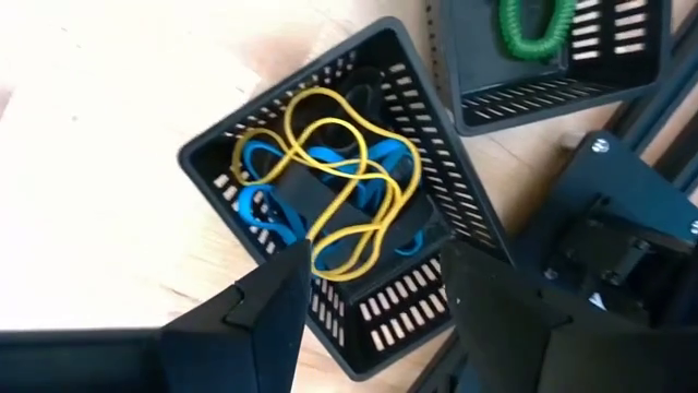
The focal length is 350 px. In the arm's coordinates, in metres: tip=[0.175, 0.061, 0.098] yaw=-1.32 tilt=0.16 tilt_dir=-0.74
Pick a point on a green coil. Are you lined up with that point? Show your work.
Green coil: pixel (536, 25)
Where the gripper would land: (349, 192)
Error right in the image ≈ 0.118 m
Error up in the image ≈ 0.089 m
Image right, in the arm's axes = (cos(yaw), sin(yaw)) = (cos(-1.32), sin(-1.32)) = (0.248, -0.969)
Image up, in the arm's axes = (-sin(yaw), cos(yaw)) = (0.969, 0.248)
Move = error right × image right + error up × image up = 0.118 × (0.248, -0.969) + 0.089 × (0.969, 0.248) = (0.116, -0.092) m
Target = tip + move = (0.175, 0.061) + (0.116, -0.092) = (0.291, -0.031) m
Distance to move = √(0.116² + (-0.092)²) = 0.148 m
Lined up (within 0.02 m)? 0.148 ≥ 0.02, so no
